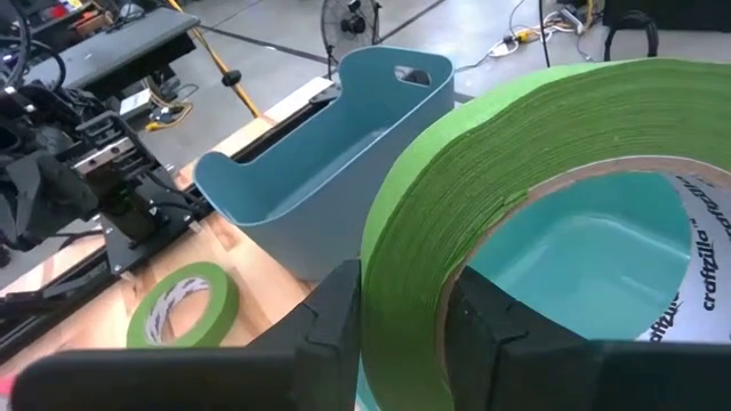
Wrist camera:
Check the photo: how much farther is the surface at (x=442, y=38) than the surface at (x=376, y=251) (cm)? A rough figure will do.
about 256 cm

Check the photo: how much farther is the surface at (x=303, y=188) than the surface at (x=699, y=107) (cm)? A rough figure will do.
about 42 cm

Check the photo: how much farther is the surface at (x=233, y=142) than the surface at (x=83, y=188) (cm)? A rough figure will do.
about 37 cm

distance from camera to the surface at (x=422, y=31) (cm)? A rough figure will do.
about 284 cm

